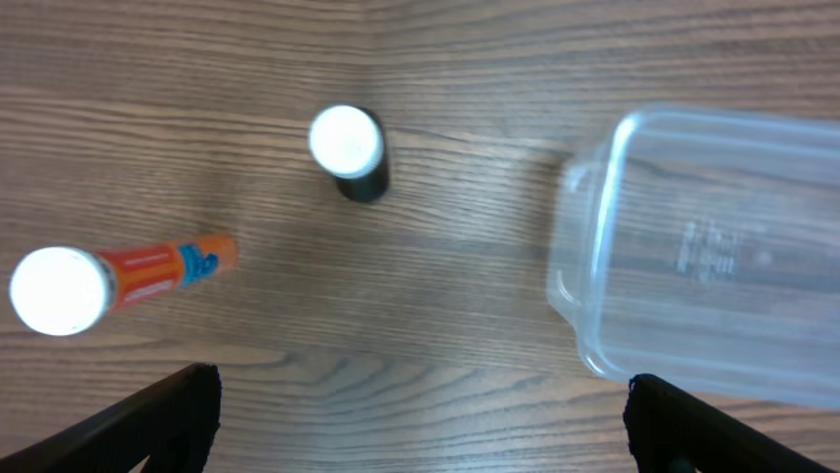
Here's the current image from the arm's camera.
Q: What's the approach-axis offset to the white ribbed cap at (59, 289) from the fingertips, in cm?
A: 6.3
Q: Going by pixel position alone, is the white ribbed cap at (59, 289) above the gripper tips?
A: Yes.
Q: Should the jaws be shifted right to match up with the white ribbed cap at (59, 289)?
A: No.
